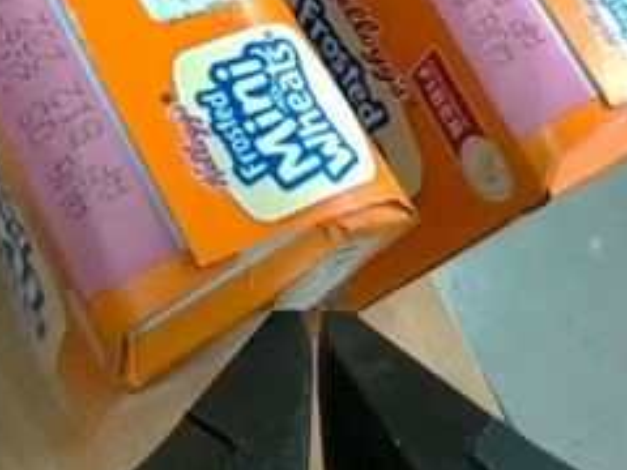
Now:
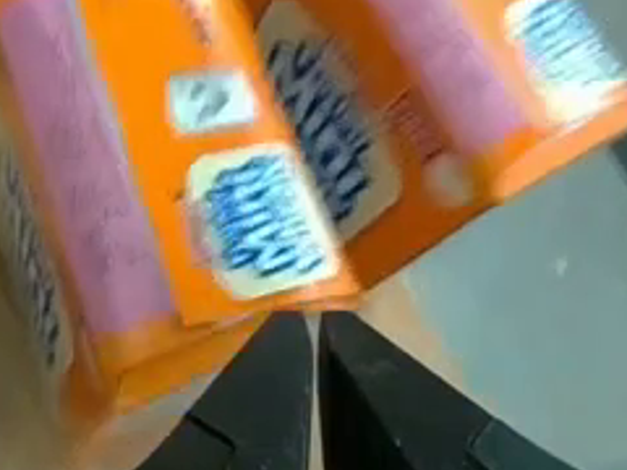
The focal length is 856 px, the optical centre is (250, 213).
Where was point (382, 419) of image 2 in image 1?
on the gripper
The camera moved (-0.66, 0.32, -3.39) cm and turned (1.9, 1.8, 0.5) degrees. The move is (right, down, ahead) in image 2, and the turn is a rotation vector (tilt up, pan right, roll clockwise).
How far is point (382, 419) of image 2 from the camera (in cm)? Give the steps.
Match in image 1: it moves with the camera, so can't triangulate
Depth ≈ 7.5 cm
